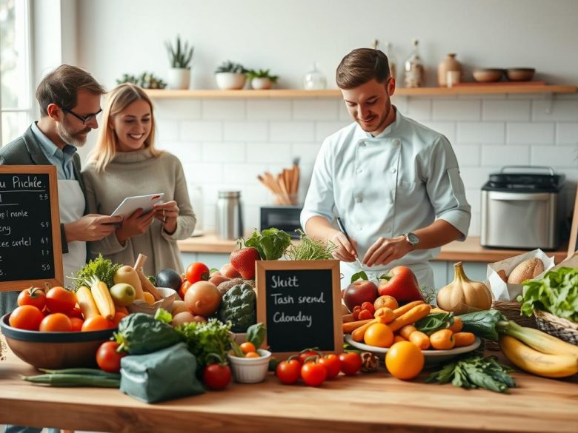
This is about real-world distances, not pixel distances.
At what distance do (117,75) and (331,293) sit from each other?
3.70 meters

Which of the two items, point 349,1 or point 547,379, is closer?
point 547,379

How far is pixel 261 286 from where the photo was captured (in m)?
1.94

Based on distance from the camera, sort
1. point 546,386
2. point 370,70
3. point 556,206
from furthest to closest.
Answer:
point 556,206 → point 370,70 → point 546,386

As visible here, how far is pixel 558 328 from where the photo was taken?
1.90 meters

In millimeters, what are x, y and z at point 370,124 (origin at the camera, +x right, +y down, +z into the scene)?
(315, -354, 2889)

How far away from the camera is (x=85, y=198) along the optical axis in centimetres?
320

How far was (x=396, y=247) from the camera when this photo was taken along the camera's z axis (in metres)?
2.62

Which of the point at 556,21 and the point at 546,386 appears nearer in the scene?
the point at 546,386

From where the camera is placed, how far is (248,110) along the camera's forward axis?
200 inches

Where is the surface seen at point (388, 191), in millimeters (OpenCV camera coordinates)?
(407, -103, 3062)

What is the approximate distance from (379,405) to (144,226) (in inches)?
62.6

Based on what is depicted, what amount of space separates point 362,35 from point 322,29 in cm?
27

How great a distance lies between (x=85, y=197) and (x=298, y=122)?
2095 mm

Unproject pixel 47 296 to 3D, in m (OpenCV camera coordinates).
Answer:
(-0.62, 0.21, 1.94)

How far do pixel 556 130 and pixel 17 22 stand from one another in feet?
11.3

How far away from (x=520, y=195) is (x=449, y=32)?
1180 millimetres

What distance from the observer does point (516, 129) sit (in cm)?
467

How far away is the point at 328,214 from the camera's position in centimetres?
327

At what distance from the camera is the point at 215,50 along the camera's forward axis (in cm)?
504

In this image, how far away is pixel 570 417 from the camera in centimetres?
160

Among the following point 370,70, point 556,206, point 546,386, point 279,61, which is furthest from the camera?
point 279,61
